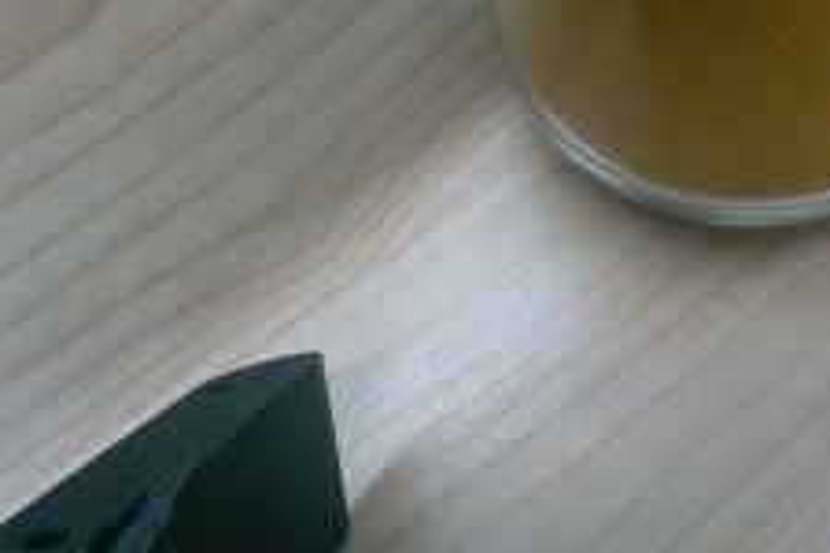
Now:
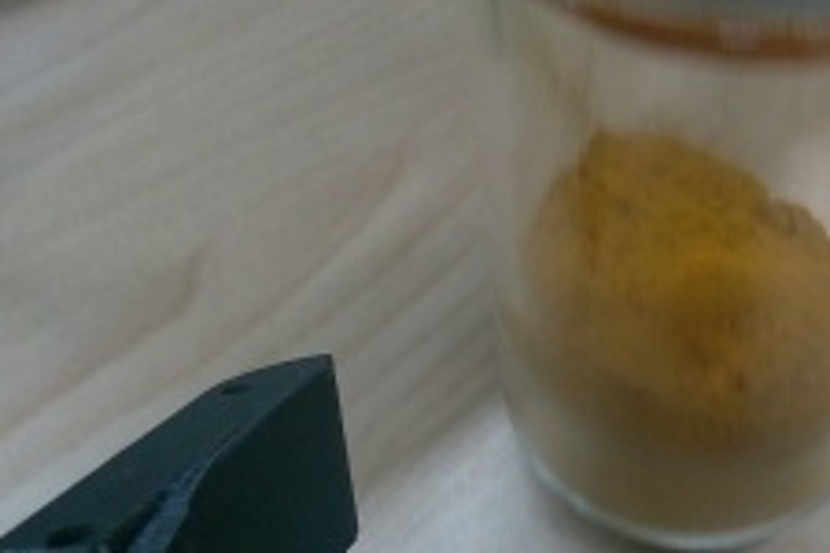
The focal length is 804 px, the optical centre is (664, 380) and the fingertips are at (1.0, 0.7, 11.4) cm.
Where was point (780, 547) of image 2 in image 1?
out of view
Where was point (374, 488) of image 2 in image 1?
[348, 205]
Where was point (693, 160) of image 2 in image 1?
out of view
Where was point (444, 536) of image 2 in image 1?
[445, 249]
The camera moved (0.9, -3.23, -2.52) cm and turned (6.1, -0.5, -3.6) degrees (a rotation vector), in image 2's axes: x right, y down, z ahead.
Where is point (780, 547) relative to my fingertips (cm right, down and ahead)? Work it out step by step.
In image 1: out of view, so can't triangulate
Depth ≈ 12.9 cm
Right of the camera = (x − centre x) × depth / focal length = (780 − 664) × 12.9 / 804 = 1.9 cm
Down from the camera = (y − centre y) × depth / focal length = (547 − 380) × 12.9 / 804 = 2.7 cm
Offset = (right, down, depth) − fingertips = (1.9, 2.7, 12.9) − (1.0, 0.7, 11.4) = (0.9, 2.0, 1.5) cm
Would closing now pinch that exact spot? no
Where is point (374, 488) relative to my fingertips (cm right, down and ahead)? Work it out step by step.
In image 1: (348, 205)
Lens distortion: small
Without the rotation = (348, 205) rotated by (-6.1, 0.5, 3.6) degrees = (370, 275)
Shift in y = 275 − 488 = -213 px
Pixels from centre = 275 − 380 = -105 px
Depth = (focal length × move down − pixels from centre × move ahead) / shift = (804 × (-3.23) − (-105) × (-2.52)) / (-213) = (-2596.92 − 264.6) / (-213) = -2861.52 / (-213) = 13.4 cm
Right of the camera = (x − centre x) × depth / focal length = (374 − 664) × 13.4 / 804 = -4.8 cm
Down from the camera = (y − centre y) × depth / focal length = (488 − 380) × 13.4 / 804 = 1.8 cm
Offset = (right, down, depth) − fingertips = (-4.8, 1.8, 13.4) − (1.0, 0.7, 11.4) = (-5.8, 1.1, 2.0) cm
Would closing now pinch that exact spot? no
